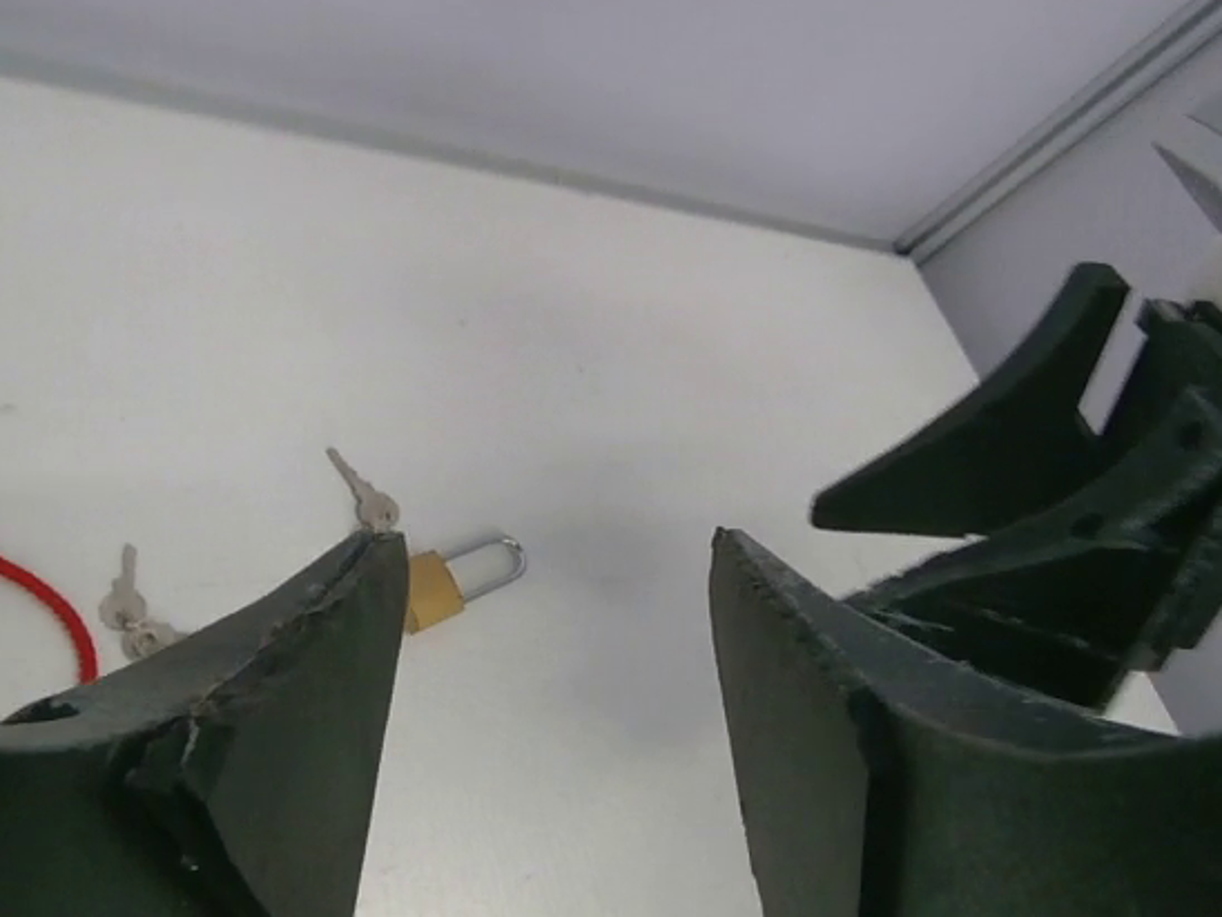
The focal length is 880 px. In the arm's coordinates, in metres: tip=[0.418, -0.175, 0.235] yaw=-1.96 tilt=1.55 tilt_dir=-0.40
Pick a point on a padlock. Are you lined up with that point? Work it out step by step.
Padlock: pixel (435, 596)
Where the gripper would land if it went straight down: (230, 828)
Gap right in the image ~ 0.059 m
Gap up in the image ~ 0.098 m
Image right, in the arm's axes = (cos(yaw), sin(yaw)) = (cos(-1.96), sin(-1.96)) = (-0.379, -0.925)
Image up, in the arm's axes = (-sin(yaw), cos(yaw)) = (0.925, -0.379)
Move = gap right * image right + gap up * image up = 0.059 * (-0.379, -0.925) + 0.098 * (0.925, -0.379) = (0.068, -0.092) m
Target = tip + move = (0.418, -0.175) + (0.068, -0.092) = (0.486, -0.267) m
Length of the move = sqrt(0.068**2 + (-0.092)**2) = 0.114 m
Lined up (within 0.02 m)? 0.114 >= 0.02, so no
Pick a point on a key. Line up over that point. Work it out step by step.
Key: pixel (377, 512)
Where the gripper would land if it went straight down: (230, 828)
Gap right in the image ~ 0.030 m
Gap up in the image ~ 0.135 m
Image right, in the arm's axes = (cos(yaw), sin(yaw)) = (cos(-1.96), sin(-1.96)) = (-0.379, -0.925)
Image up, in the arm's axes = (-sin(yaw), cos(yaw)) = (0.925, -0.379)
Move = gap right * image right + gap up * image up = 0.030 * (-0.379, -0.925) + 0.135 * (0.925, -0.379) = (0.114, -0.079) m
Target = tip + move = (0.418, -0.175) + (0.114, -0.079) = (0.532, -0.254) m
Length of the move = sqrt(0.114**2 + (-0.079)**2) = 0.139 m
Lined up already (within 0.02 m)? 0.139 >= 0.02, so no
